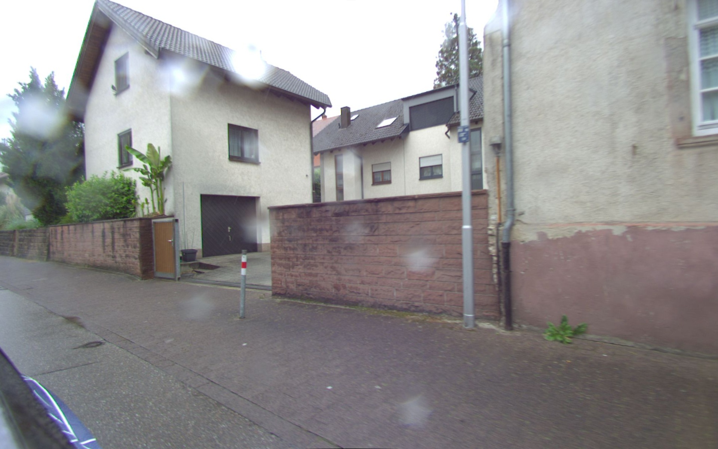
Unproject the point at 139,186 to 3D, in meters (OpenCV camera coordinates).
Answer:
(-7.66, -1.29, 13.33)

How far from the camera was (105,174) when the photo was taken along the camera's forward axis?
44.2ft

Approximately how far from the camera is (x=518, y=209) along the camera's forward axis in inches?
176

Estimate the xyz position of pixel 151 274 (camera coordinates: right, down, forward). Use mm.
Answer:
(-5702, 1407, 10544)

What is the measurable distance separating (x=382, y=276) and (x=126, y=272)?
8736 mm

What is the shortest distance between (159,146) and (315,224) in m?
8.46

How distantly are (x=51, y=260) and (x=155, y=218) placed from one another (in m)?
7.47

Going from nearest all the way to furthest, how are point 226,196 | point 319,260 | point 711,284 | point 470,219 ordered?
point 711,284 < point 470,219 < point 319,260 < point 226,196

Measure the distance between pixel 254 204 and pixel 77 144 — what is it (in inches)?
412

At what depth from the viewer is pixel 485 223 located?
15.9ft

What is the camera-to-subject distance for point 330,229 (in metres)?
6.31

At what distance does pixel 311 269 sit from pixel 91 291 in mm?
6104

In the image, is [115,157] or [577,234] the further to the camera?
[115,157]

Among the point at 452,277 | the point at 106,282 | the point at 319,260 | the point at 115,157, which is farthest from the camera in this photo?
the point at 115,157

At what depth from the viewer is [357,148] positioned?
23.5 m

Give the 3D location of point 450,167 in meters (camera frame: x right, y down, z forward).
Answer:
(5.34, -2.98, 20.47)

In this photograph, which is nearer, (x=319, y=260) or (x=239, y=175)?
(x=319, y=260)

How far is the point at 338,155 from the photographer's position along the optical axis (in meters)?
24.6

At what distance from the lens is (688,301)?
3455 mm

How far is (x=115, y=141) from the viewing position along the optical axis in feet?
47.8

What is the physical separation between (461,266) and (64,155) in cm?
1833

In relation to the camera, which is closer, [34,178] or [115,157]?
[115,157]

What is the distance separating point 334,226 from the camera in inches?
248
